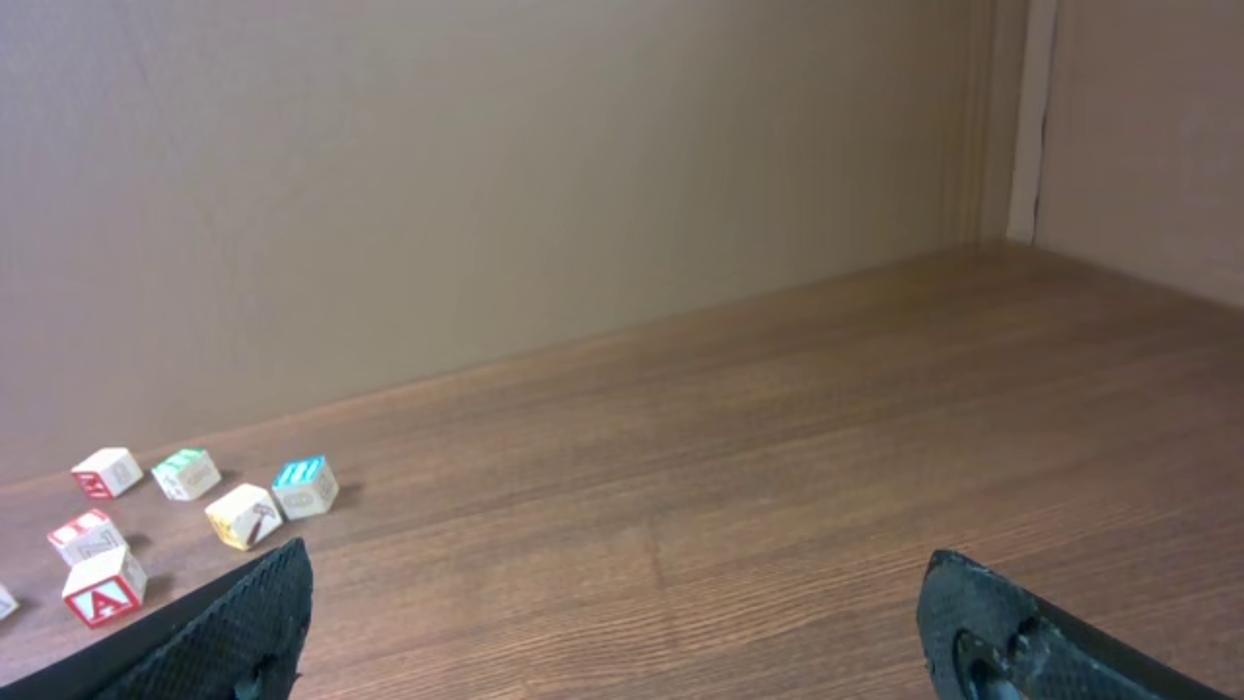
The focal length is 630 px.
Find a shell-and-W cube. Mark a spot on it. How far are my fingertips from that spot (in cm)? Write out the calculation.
Where the fingertips would meet: at (614, 580), depth ≈ 9.5 cm
Shell-and-W cube: at (304, 487), depth ≈ 44.1 cm
Ahead = object depth − fingertip depth = 44.1 − 9.5 = 34.6 cm
Right of the fingertips ≈ -21.9 cm
Down from the fingertips ≈ 6.3 cm
Total distance = √(ahead² + right² + down²) = √(34.6² + (-21.9)² + 6.3²) = 41.4 cm
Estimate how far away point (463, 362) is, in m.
0.634
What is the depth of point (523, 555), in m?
0.376
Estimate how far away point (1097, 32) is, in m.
0.558
